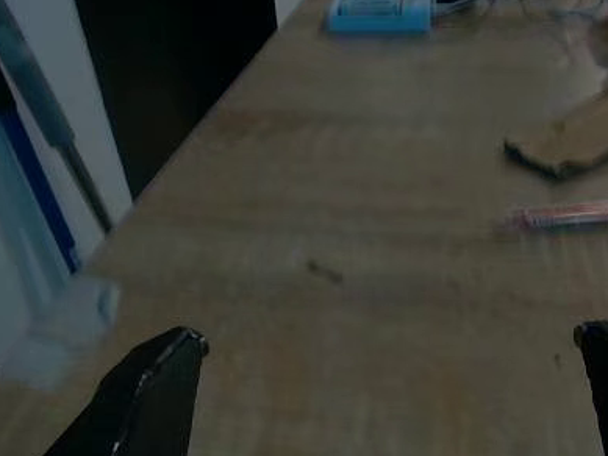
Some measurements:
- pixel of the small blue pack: (374, 3)
